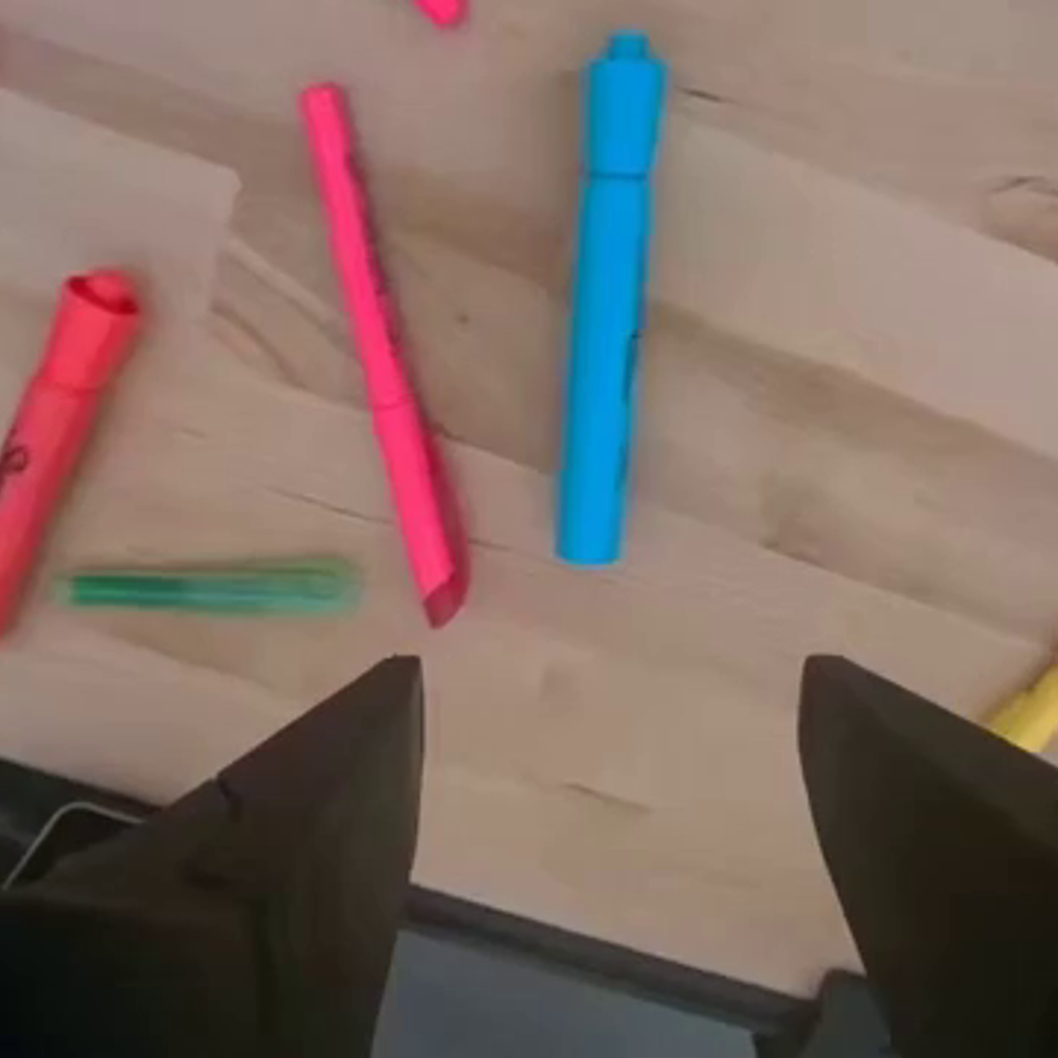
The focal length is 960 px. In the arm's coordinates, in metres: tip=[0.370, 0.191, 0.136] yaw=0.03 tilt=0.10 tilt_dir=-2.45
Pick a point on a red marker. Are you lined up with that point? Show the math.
Red marker: at (98, 318)
Going straight down, the gripper lands at: (618, 395)
Offset right in the image ≈ -0.125 m
Offset up in the image ≈ 0.017 m
Image right, in the arm's axes = (cos(yaw), sin(yaw)) = (cos(0.03), sin(0.03)) = (1.000, 0.030)
Image up, in the arm's axes = (-sin(yaw), cos(yaw)) = (-0.030, 1.000)
Move = offset right × image right + offset up × image up = -0.125 × (1.000, 0.030) + 0.017 × (-0.030, 1.000) = (-0.126, 0.013) m
Target = tip + move = (0.370, 0.191) + (-0.126, 0.013) = (0.244, 0.204) m
Distance to move = √((-0.126)² + 0.013²) = 0.127 m
Lined up (within 0.02 m)? 0.127 ≥ 0.02, so no
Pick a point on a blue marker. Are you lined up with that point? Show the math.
Blue marker: at (627, 74)
Going straight down, the gripper lands at: (618, 395)
Offset right in the image ≈ 0.000 m
Offset up in the image ≈ 0.069 m
Image right, in the arm's axes = (cos(yaw), sin(yaw)) = (cos(0.03), sin(0.03)) = (1.000, 0.030)
Image up, in the arm's axes = (-sin(yaw), cos(yaw)) = (-0.030, 1.000)
Move = offset right × image right + offset up × image up = 0.000 × (1.000, 0.030) + 0.069 × (-0.030, 1.000) = (-0.002, 0.069) m
Target = tip + move = (0.370, 0.191) + (-0.002, 0.069) = (0.368, 0.260) m
Distance to move = √((-0.002)² + 0.069²) = 0.069 m
Lined up (within 0.02 m)? 0.069 ≥ 0.02, so no
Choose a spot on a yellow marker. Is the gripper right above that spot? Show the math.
Yellow marker: at (1044, 706)
Going straight down, the gripper lands at: (618, 395)
Offset right in the image ≈ 0.121 m
Offset up in the image ≈ -0.089 m
Image right, in the arm's axes = (cos(yaw), sin(yaw)) = (cos(0.03), sin(0.03)) = (1.000, 0.030)
Image up, in the arm's axes = (-sin(yaw), cos(yaw)) = (-0.030, 1.000)
Move = offset right × image right + offset up × image up = 0.121 × (1.000, 0.030) + (-0.089) × (-0.030, 1.000) = (0.124, -0.085) m
Target = tip + move = (0.370, 0.191) + (0.124, -0.085) = (0.494, 0.106) m
Distance to move = √(0.124² + (-0.085)²) = 0.150 m
Lined up (within 0.02 m)? 0.150 ≥ 0.02, so no
